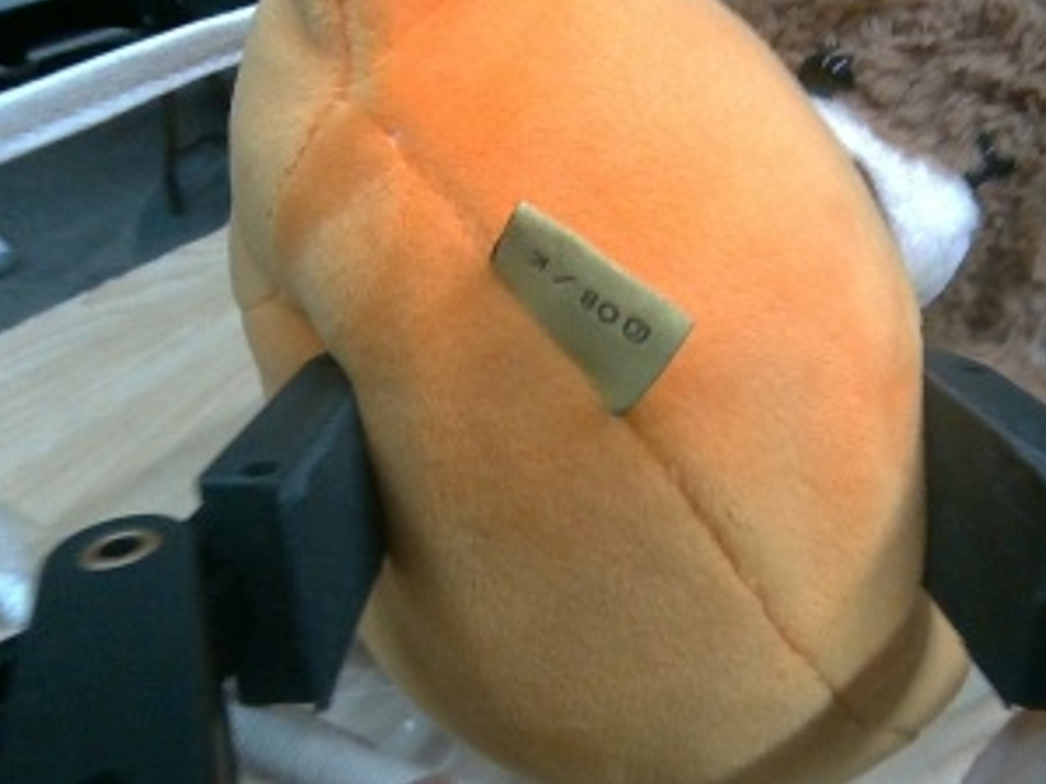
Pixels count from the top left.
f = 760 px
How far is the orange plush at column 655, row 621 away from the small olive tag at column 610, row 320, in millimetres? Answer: about 33 mm
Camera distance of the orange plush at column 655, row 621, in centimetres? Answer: about 8.1 cm
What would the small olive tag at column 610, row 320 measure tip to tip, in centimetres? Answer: about 2.1 cm
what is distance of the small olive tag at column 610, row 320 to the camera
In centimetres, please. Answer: about 7.7 cm
